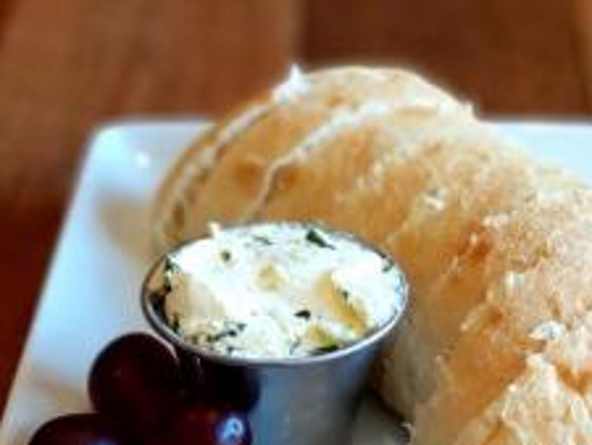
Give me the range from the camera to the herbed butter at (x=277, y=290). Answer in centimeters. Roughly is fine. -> 46 cm
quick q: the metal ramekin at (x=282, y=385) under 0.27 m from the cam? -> no
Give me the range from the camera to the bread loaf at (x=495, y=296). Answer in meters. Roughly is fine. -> 0.46 m
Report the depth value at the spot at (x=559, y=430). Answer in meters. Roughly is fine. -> 0.44 m
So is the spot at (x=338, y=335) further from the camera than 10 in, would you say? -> yes
